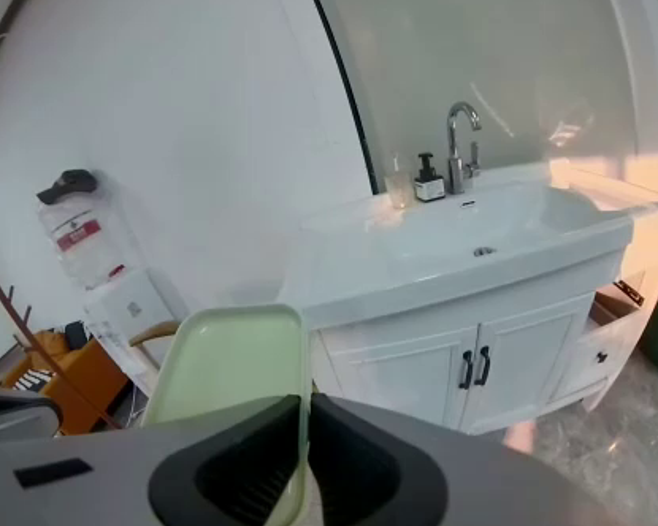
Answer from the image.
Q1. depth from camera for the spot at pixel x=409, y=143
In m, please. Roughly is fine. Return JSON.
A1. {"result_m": 0.83}

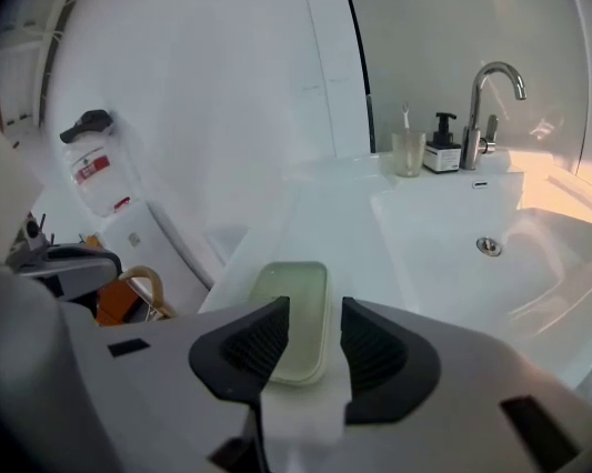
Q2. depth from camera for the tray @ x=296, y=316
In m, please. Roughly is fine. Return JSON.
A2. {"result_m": 0.15}

